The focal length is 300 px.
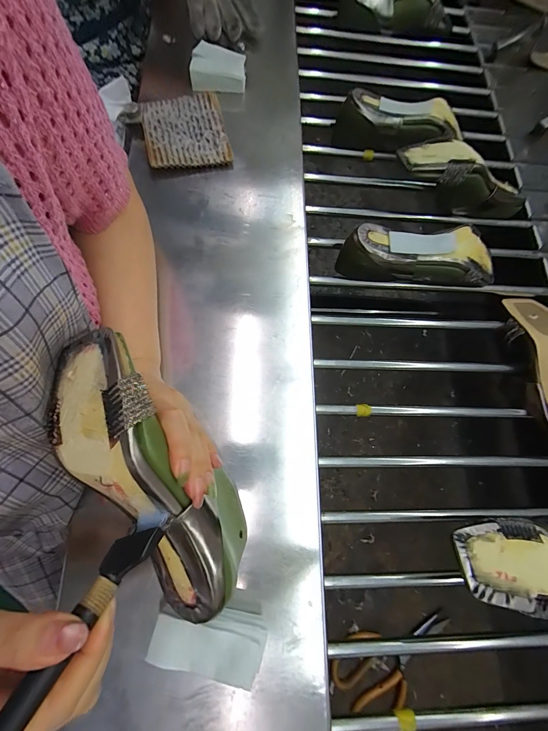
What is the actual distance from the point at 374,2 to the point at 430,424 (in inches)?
32.23

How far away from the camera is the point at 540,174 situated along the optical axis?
1.752 feet

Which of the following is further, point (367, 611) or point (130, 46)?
point (130, 46)

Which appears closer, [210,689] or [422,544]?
[210,689]

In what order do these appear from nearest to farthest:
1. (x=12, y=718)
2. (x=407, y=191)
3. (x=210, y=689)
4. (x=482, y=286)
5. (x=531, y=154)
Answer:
(x=12, y=718) < (x=210, y=689) < (x=482, y=286) < (x=407, y=191) < (x=531, y=154)

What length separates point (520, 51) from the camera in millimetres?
611

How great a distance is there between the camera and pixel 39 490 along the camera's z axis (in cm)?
24.4

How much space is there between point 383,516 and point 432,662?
0.35 metres

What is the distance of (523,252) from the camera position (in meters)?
0.49

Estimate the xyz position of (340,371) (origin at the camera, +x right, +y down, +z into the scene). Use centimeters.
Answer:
(12.9, 1.1, 59.1)

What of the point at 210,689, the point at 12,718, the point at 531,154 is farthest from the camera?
the point at 531,154

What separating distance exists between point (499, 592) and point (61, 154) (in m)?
0.51

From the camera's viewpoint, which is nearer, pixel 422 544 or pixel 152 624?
pixel 152 624

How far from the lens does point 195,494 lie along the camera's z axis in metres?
0.21

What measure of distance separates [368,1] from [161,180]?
0.57 meters

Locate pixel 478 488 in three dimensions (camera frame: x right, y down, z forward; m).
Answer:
(0.384, 0.232, 0.568)

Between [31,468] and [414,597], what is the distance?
0.59m

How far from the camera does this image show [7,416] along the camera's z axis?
202 mm

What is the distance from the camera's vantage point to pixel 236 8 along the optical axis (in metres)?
0.48

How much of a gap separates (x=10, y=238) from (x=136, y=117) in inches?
14.67

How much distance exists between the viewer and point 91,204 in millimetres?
260

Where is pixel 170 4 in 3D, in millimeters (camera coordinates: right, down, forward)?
(-169, -589, 492)

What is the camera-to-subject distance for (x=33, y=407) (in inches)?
8.24
